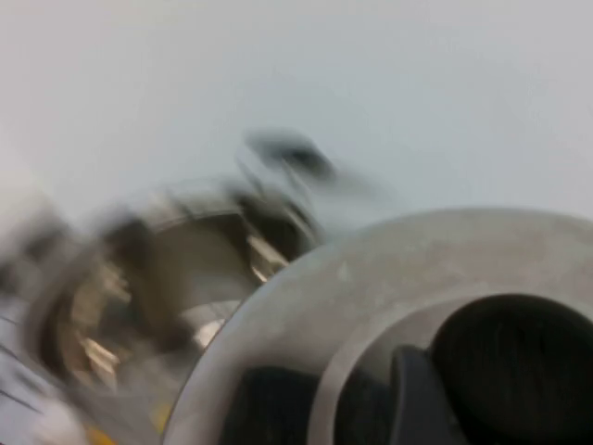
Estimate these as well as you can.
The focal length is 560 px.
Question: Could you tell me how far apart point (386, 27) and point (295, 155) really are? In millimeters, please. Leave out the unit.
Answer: 156

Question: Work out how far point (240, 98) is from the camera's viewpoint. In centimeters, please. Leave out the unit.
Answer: 54.4

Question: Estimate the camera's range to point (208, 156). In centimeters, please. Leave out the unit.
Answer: 61.0

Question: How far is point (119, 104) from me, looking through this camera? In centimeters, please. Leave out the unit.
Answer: 63.5

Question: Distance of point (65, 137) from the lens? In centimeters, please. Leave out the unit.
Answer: 72.0

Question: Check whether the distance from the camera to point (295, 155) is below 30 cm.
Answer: no

